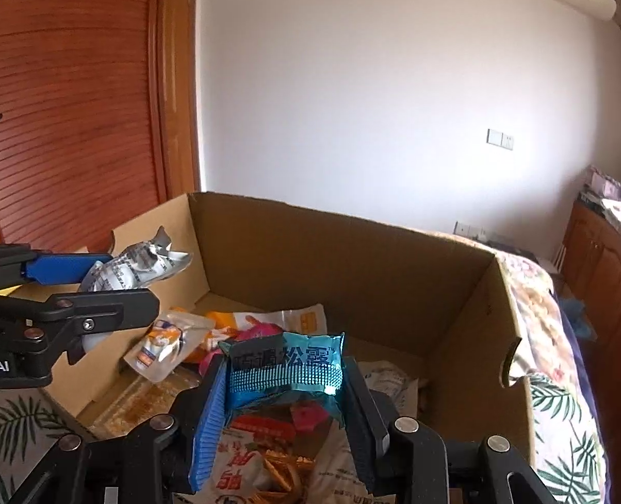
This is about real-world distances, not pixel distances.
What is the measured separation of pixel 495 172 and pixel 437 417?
182.4cm

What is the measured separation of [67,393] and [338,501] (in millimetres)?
224

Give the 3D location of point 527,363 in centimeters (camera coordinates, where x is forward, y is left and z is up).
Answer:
(60.7, -53.7, -25.3)

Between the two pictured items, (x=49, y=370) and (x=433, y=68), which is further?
(x=433, y=68)

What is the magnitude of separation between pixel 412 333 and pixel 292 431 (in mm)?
148

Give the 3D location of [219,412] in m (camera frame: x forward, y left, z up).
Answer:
(0.088, 0.028, -0.050)

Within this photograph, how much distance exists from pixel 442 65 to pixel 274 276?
5.702ft

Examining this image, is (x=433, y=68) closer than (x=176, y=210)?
No

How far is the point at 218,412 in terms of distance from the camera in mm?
88

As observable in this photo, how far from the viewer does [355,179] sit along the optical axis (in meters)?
1.913

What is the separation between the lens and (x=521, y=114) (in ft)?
4.577

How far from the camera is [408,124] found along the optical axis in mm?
1665

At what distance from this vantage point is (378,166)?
1.833m

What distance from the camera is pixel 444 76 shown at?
4.798 feet

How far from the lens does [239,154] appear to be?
2.068m

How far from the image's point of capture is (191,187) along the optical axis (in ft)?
6.827

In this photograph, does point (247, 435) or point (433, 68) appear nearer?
point (247, 435)

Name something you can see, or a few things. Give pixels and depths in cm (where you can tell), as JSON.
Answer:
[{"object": "open cardboard box", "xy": [343, 269], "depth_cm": 28.5}, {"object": "leaf-print cover", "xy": [13, 434]}, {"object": "pouch", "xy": [136, 264], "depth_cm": 14.7}, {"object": "blue snack packet", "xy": [286, 367], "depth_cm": 10.1}]
